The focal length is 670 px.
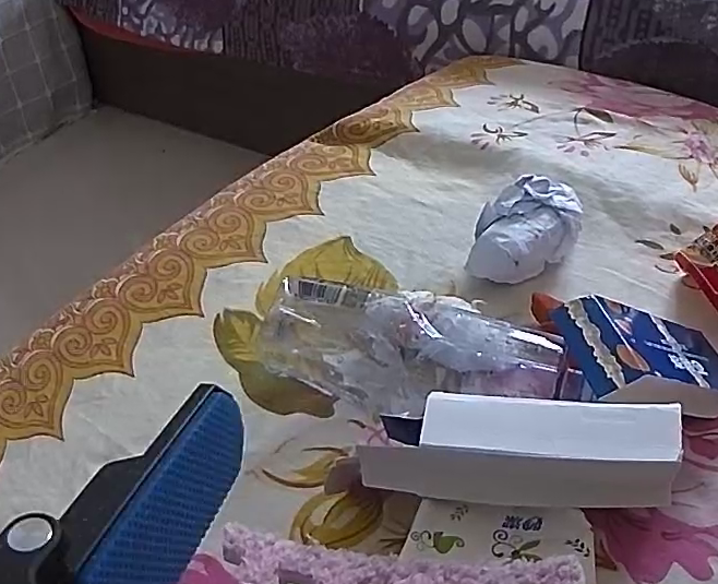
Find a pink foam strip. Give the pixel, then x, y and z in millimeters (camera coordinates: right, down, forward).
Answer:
(409, 576), at (14, 103, 228)

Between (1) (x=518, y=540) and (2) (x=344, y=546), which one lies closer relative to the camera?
(1) (x=518, y=540)

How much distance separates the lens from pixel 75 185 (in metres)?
1.14

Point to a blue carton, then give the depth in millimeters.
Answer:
(644, 356), 278 millimeters

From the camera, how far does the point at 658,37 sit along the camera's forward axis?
1.834ft

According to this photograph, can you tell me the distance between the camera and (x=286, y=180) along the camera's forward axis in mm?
532

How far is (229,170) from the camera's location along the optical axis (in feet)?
3.57

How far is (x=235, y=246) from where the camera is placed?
1.560 feet

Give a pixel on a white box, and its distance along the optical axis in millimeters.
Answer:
[529,449], 246 millimeters

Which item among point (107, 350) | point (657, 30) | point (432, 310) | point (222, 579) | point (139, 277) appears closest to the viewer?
point (222, 579)

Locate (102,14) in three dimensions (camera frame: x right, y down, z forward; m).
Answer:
(-0.516, -0.498, 1.146)

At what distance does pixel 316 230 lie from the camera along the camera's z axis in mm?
475

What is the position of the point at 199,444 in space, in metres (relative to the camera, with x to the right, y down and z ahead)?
(-0.027, 0.025, 0.107)

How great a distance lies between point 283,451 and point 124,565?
25.9 centimetres

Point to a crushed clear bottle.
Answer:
(398,345)

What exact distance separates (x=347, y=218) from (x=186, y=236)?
4.85 inches

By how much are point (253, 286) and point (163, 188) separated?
0.71 m

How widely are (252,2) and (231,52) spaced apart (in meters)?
0.09

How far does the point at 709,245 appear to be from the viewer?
1.089ft

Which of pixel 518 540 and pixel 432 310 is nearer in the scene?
pixel 518 540

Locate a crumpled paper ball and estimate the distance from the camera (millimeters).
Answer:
(524,225), 383 millimeters

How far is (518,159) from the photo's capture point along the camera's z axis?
0.49 metres
